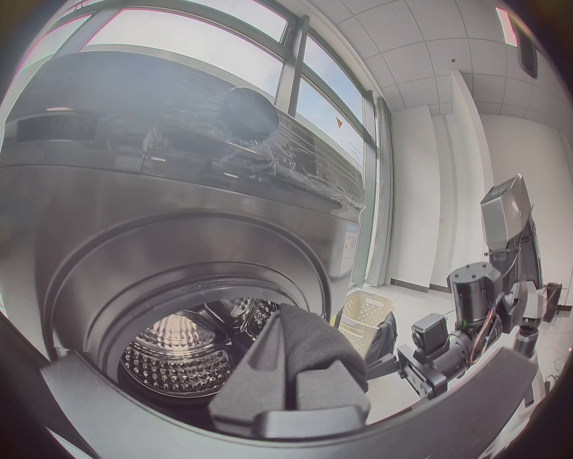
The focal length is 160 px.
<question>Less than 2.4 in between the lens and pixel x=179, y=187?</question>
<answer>nope</answer>
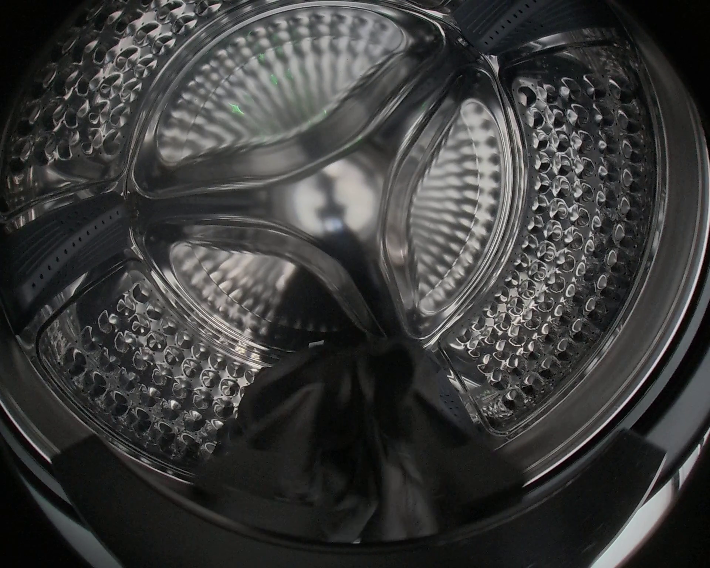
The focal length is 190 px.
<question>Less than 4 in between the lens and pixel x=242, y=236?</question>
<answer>nope</answer>
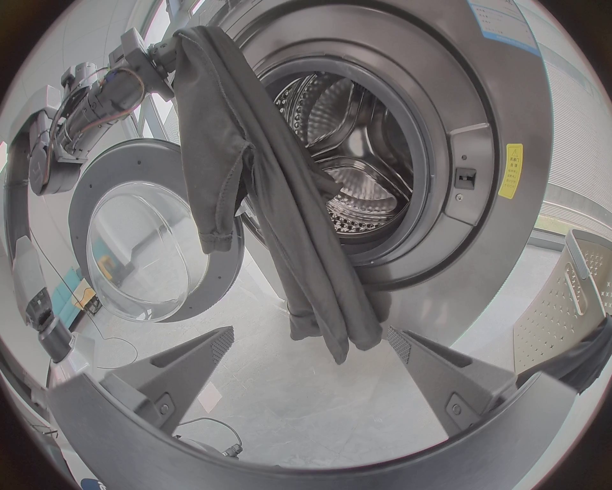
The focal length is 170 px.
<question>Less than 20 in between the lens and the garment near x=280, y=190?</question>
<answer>yep</answer>
